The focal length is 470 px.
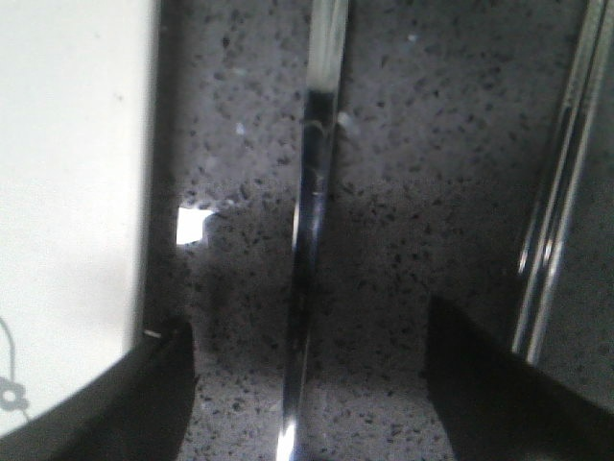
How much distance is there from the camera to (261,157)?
0.409 ft

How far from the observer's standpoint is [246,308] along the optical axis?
13.3 centimetres

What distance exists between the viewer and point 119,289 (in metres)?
0.13

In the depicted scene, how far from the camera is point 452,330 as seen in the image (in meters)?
0.10

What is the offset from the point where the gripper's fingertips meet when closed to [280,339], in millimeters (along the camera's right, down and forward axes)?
(-10, 2, 18)

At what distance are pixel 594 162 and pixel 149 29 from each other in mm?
116

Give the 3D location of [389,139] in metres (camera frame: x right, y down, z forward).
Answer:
(0.022, -0.021, 0.123)

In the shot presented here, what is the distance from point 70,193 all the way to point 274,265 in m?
0.06

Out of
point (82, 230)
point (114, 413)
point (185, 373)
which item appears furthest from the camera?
point (82, 230)

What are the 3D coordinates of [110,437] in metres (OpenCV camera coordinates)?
(-0.029, 0.033, 0.072)

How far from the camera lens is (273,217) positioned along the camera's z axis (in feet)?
0.42

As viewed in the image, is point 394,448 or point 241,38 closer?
point 241,38

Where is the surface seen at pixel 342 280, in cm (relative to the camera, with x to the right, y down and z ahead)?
(1.1, 1.7, 13.1)

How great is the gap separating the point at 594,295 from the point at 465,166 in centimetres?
5.0

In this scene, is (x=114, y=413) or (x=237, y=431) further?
(x=237, y=431)

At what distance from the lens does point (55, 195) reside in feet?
0.42

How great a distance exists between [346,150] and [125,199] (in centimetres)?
6.0

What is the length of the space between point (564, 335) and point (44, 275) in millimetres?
145

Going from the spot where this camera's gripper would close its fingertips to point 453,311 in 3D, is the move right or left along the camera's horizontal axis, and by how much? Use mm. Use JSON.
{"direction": "right", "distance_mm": 32}

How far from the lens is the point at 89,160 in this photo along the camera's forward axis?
12.5cm

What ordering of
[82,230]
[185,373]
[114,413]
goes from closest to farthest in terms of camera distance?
[114,413], [185,373], [82,230]

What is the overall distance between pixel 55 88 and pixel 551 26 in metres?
0.12

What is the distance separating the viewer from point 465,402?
95 mm

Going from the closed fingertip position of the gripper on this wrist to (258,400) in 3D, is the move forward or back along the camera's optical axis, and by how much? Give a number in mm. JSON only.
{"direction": "forward", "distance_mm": 23}

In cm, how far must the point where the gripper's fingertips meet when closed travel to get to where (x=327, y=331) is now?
1.8

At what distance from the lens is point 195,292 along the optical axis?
0.13 metres
